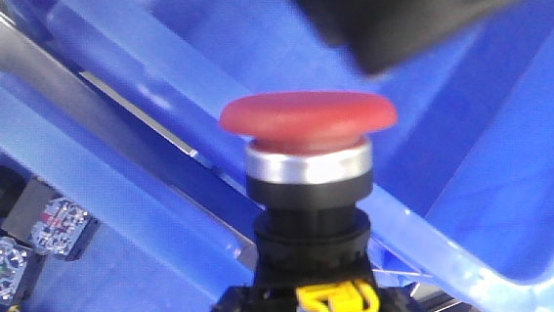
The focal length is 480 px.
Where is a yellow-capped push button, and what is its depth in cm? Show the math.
Pixel: (344, 303)
Edge pixels: (304, 309), (378, 301)
Apparent span = sqrt((378 - 304)^2 + (309 - 301)^2) = 74 px
Real span: about 1.7 cm
Distance = focal length * real span / apparent span = 480 * 1.7 / 74 = 11.0 cm
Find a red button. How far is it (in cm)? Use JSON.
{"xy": [300, 122], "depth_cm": 10.0}
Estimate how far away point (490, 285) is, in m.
0.17
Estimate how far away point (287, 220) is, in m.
0.11
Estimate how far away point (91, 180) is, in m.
0.15
